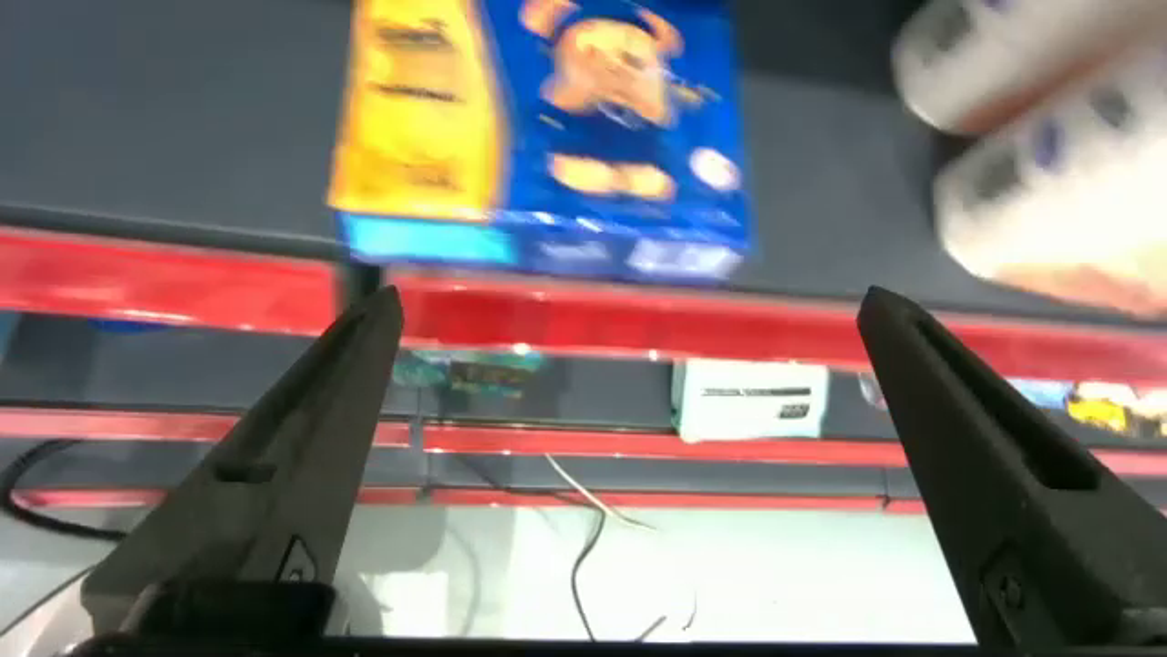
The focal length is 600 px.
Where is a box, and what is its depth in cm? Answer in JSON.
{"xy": [540, 156], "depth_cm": 21.4}
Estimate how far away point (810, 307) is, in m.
0.29
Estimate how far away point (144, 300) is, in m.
0.23
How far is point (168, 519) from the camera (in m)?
0.07
